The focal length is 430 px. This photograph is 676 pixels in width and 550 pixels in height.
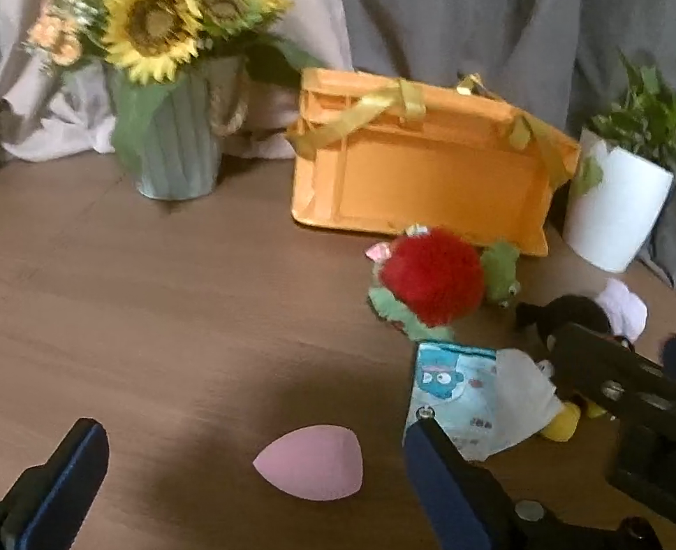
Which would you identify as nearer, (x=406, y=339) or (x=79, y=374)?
(x=79, y=374)

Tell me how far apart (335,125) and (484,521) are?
33.8cm

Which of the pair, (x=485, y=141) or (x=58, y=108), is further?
(x=58, y=108)

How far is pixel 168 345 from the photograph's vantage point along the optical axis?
27.0 centimetres

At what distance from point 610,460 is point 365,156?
12.81 inches

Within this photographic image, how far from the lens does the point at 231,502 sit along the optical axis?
0.613 feet

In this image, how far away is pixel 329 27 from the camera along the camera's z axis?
495 mm

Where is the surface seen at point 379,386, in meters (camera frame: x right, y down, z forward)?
(0.028, 0.071, 0.270)

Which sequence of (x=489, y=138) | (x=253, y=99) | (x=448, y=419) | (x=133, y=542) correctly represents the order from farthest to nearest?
(x=253, y=99) > (x=489, y=138) > (x=448, y=419) > (x=133, y=542)

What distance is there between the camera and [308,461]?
0.19 m

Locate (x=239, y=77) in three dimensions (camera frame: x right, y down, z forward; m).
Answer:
(-0.097, -0.213, 0.419)

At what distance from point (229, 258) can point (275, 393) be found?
156mm

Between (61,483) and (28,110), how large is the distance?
27.25 inches

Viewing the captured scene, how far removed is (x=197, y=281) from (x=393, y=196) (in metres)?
0.20

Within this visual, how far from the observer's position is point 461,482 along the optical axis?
0.270 ft

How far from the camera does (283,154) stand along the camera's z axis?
60.6cm

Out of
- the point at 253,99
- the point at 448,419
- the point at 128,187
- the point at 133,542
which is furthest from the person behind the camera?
the point at 253,99

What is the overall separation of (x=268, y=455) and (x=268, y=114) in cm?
48.8

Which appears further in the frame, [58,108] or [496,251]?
[58,108]

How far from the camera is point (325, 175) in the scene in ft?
1.31

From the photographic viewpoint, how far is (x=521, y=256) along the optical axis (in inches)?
18.21

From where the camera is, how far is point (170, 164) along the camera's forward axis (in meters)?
0.42

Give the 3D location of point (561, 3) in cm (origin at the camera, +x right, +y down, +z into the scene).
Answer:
(29.9, -33.7, 40.8)
